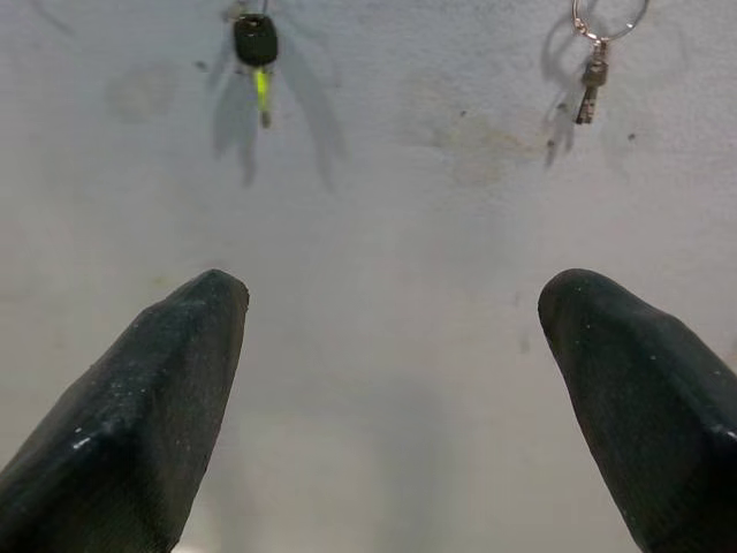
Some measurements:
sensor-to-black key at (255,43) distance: 12.6 inches
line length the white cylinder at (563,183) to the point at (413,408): Can't see any white cylinder
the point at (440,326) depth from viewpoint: 16.3 inches
